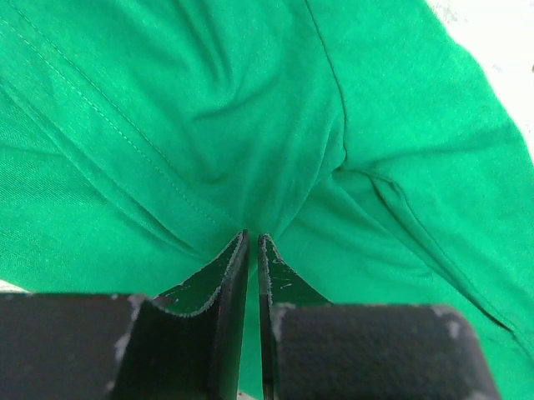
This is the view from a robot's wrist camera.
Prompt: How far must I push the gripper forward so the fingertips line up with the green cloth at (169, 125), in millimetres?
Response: 31 millimetres

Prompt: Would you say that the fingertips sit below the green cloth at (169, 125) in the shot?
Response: yes

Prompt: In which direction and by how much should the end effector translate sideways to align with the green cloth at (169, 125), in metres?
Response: 0.04 metres to the left

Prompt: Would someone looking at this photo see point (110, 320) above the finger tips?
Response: no

